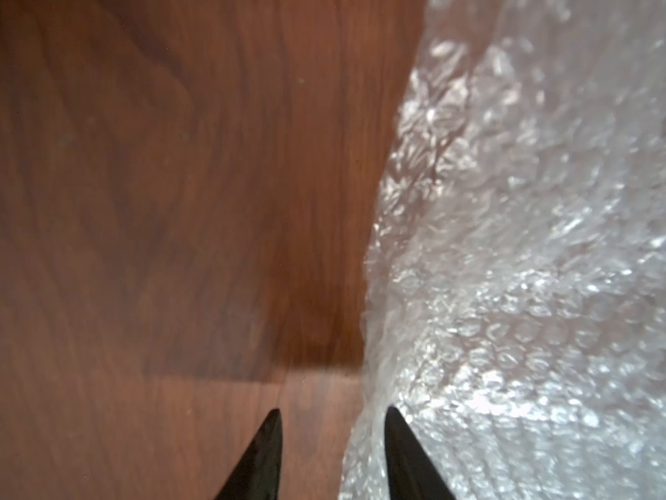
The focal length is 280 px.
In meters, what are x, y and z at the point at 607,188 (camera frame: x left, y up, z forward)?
(-0.085, 0.018, 0.085)

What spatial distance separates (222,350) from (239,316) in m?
0.01

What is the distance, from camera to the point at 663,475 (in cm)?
11.5

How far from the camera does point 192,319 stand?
10.1 cm

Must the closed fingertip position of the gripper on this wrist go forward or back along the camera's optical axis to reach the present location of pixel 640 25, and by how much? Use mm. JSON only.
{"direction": "back", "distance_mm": 19}

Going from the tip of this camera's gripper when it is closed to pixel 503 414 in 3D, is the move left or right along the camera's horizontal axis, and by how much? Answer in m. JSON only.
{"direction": "right", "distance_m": 0.067}

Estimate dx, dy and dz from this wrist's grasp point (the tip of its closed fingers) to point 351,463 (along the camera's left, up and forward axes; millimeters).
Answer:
(-6, -35, 25)

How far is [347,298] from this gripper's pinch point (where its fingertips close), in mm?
36

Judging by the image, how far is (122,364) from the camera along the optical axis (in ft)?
0.35

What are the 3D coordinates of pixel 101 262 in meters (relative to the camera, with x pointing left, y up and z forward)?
(0.078, -0.004, 0.095)

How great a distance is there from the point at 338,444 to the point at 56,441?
0.12 meters

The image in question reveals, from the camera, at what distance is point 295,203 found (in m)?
0.09

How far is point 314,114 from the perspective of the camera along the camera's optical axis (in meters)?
0.08

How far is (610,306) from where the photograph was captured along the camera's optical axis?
96mm

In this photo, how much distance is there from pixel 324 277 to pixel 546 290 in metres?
0.08

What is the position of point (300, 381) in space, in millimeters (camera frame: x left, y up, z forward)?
(13, -48, 108)

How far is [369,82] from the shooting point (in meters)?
0.08

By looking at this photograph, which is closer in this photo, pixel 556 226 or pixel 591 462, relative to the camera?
pixel 556 226

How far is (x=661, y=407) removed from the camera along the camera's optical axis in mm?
107

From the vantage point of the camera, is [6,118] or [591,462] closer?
[6,118]

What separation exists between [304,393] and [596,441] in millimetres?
122

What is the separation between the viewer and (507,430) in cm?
11.2

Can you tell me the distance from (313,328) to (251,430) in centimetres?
5.1
